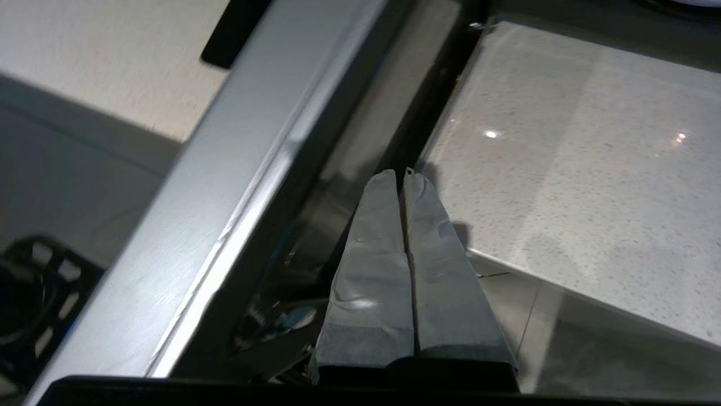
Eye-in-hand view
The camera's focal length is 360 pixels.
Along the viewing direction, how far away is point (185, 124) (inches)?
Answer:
Somewhere near 17.1 inches.
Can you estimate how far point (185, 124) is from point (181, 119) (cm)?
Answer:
That's roughly 0.9 centimetres.
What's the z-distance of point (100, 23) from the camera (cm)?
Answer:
48.7 centimetres from the camera.
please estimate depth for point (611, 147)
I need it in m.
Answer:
About 0.365 metres from the camera.
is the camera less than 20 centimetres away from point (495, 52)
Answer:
no
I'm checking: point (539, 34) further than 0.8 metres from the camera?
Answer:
no
